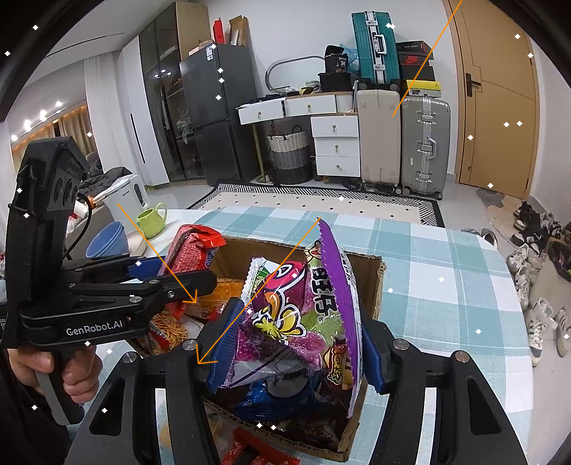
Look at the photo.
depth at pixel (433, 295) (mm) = 241
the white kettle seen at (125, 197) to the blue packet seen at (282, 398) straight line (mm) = 929
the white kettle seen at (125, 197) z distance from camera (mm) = 716
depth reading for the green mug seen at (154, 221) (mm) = 724
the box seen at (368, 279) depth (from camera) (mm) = 177
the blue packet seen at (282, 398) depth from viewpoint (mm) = 105
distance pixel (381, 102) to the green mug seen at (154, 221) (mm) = 1483
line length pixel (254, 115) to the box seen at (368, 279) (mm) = 1778
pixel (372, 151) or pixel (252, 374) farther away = pixel (372, 151)
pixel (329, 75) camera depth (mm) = 1277
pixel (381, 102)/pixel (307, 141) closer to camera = pixel (381, 102)
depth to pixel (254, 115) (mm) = 1606
